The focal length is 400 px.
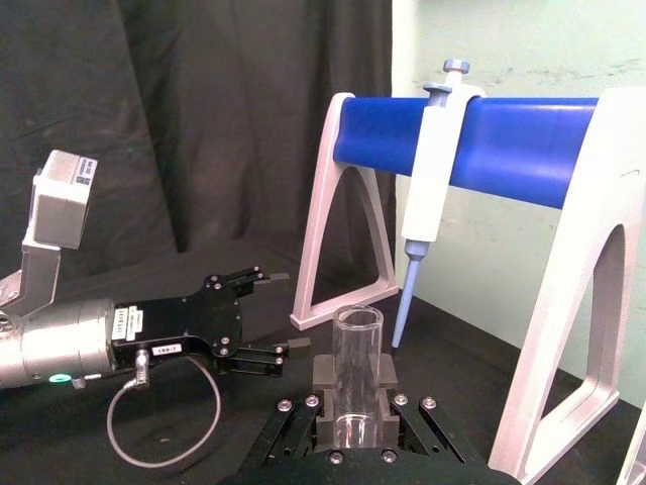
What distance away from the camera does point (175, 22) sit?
628 millimetres

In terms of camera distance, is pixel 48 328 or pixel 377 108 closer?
pixel 48 328

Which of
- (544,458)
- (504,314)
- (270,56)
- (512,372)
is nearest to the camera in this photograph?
(544,458)

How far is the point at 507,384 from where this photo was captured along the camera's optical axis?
40.7 cm

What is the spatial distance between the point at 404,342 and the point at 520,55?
503 millimetres

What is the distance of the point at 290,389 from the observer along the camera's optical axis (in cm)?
40.8

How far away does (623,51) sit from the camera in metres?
0.53

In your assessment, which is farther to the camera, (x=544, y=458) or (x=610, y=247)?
(x=544, y=458)

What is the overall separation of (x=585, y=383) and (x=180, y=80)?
2.262ft

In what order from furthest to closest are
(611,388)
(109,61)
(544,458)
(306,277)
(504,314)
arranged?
1. (504,314)
2. (109,61)
3. (306,277)
4. (611,388)
5. (544,458)

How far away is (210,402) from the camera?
39.1 centimetres

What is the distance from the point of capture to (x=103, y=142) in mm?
616

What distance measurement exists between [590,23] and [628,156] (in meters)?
0.46

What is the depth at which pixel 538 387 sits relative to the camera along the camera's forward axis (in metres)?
0.26

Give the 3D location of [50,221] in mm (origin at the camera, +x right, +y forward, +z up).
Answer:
(-146, 212, 12)

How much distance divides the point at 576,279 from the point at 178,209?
644 millimetres

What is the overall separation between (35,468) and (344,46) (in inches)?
30.29

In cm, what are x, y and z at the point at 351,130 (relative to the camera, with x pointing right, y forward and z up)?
(3.1, 42.4, 12.0)

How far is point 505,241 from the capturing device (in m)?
0.75

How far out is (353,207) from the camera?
91.3 cm

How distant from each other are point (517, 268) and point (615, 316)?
46.0 centimetres

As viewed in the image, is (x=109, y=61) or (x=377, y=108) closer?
(x=377, y=108)

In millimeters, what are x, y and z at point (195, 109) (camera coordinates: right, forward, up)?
(-219, 683, 230)
